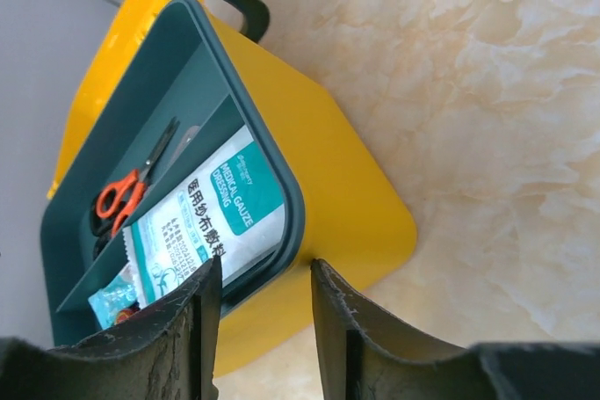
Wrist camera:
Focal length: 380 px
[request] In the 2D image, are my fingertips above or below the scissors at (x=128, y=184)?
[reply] below
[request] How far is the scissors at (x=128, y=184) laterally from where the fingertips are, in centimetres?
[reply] left 9.5 centimetres
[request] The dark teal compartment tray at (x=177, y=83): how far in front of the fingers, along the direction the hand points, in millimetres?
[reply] 144 millimetres
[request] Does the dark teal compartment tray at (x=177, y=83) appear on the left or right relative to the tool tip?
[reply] left
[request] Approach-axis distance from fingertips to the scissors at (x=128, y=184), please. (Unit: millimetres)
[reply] 97 millimetres
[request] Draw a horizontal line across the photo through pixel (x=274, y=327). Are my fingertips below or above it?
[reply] above
